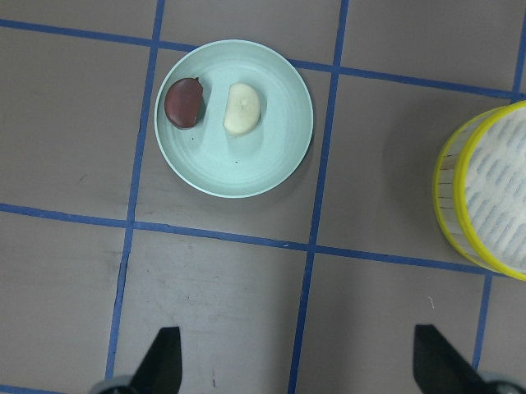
The TCP, moving up or down in the tool frame to center on the buns at (243, 110), needs to go 5.2 inches up.
The fingertips would draw even with the buns at (243, 110) after a forward move of 12.6 inches.
Laterally, the buns at (243, 110) lie away from the gripper tips by 1.5 inches to the left.
